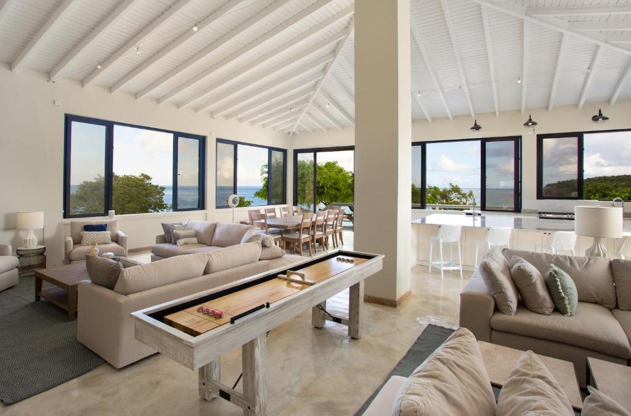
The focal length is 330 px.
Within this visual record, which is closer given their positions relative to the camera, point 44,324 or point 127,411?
point 127,411

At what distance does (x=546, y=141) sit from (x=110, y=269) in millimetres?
9207

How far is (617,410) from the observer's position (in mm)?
859

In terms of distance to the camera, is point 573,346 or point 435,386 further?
point 573,346

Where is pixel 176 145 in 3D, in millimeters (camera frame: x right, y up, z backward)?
(-3418, 1546, -8234)

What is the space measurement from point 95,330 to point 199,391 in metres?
1.19

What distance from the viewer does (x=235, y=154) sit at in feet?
32.3

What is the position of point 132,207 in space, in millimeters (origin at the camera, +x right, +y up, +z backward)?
(-4098, 14, -7508)

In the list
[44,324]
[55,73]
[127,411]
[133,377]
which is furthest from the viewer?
[55,73]

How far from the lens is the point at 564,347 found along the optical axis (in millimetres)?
2469

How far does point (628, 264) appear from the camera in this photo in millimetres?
2928

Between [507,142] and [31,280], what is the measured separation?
10.2m

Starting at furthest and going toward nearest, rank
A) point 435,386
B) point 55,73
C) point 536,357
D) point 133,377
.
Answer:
point 55,73 → point 133,377 → point 536,357 → point 435,386

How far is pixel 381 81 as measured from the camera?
4133 mm

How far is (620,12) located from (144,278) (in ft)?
21.5

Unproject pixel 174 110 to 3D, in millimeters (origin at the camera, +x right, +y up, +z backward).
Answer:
(-3372, 2331, -8016)

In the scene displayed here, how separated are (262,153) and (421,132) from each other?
16.5 feet

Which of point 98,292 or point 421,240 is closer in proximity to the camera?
point 98,292

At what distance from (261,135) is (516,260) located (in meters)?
8.92

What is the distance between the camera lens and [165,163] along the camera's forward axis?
8219 mm

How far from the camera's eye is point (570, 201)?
306 inches

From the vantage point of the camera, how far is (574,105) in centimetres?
771

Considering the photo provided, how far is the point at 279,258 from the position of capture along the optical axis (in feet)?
15.1
